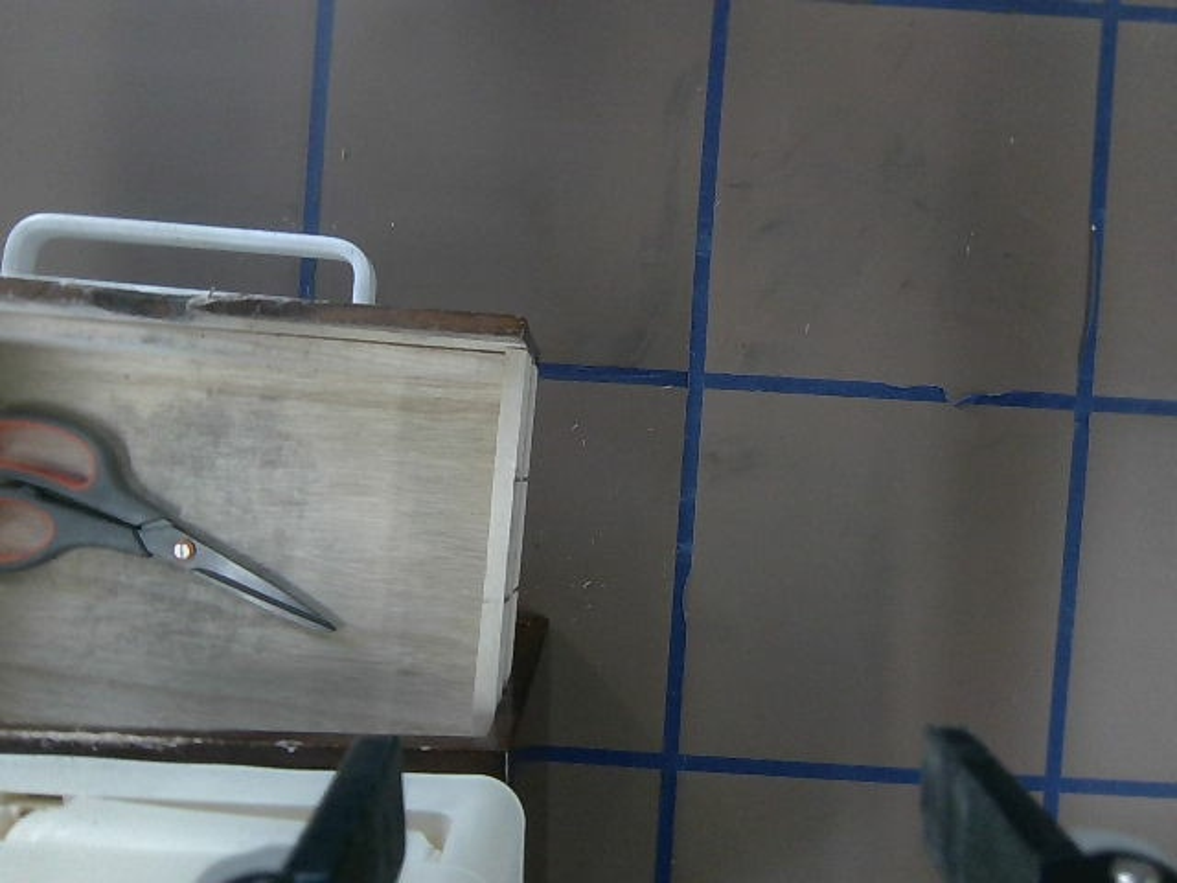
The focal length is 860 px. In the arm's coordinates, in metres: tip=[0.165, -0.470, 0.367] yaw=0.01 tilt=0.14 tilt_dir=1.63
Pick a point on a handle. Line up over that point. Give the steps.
Handle: at (50, 455)
Where the gripper would land: (623, 557)
Offset right in the picture ~ -0.278 m
Offset up in the picture ~ 0.068 m
Picture right, in the arm's axes = (cos(yaw), sin(yaw)) = (cos(0.01), sin(0.01)) = (1.000, 0.010)
Picture up, in the arm's axes = (-sin(yaw), cos(yaw)) = (-0.010, 1.000)
Move = offset right * picture right + offset up * picture up = -0.278 * (1.000, 0.010) + 0.068 * (-0.010, 1.000) = (-0.279, 0.065) m
Goal = tip + move = (0.165, -0.470) + (-0.279, 0.065) = (-0.114, -0.405) m
Length of the move = sqrt((-0.279)**2 + 0.065**2) = 0.286 m
Lined up already (within 0.02 m)? 0.286 >= 0.02, so no
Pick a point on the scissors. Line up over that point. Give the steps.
Scissors: at (67, 497)
Where the gripper would land: (623, 557)
Offset right in the picture ~ -0.269 m
Offset up in the picture ~ 0.047 m
Picture right, in the arm's axes = (cos(yaw), sin(yaw)) = (cos(0.01), sin(0.01)) = (1.000, 0.010)
Picture up, in the arm's axes = (-sin(yaw), cos(yaw)) = (-0.010, 1.000)
Move = offset right * picture right + offset up * picture up = -0.269 * (1.000, 0.010) + 0.047 * (-0.010, 1.000) = (-0.269, 0.044) m
Goal = tip + move = (0.165, -0.470) + (-0.269, 0.044) = (-0.104, -0.426) m
Length of the move = sqrt((-0.269)**2 + 0.044**2) = 0.273 m
Lined up already (within 0.02 m)? 0.273 >= 0.02, so no
